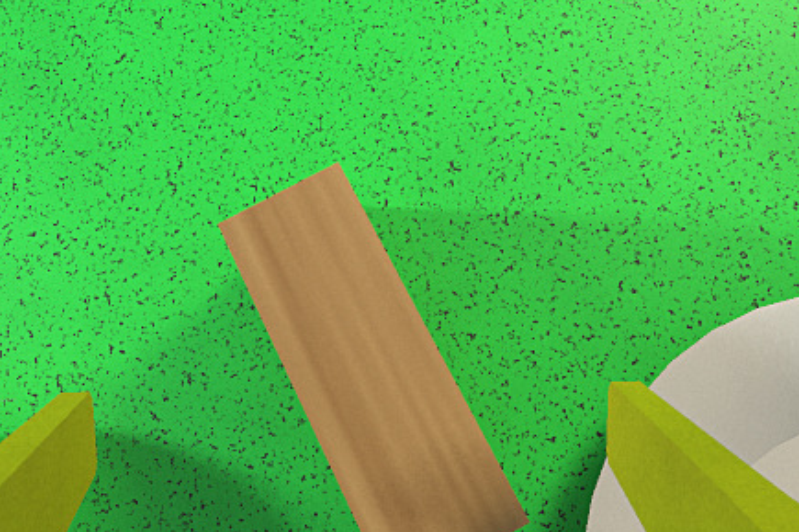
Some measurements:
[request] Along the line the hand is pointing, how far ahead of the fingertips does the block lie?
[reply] 0.8 inches
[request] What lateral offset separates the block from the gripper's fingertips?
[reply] right: 0.2 inches
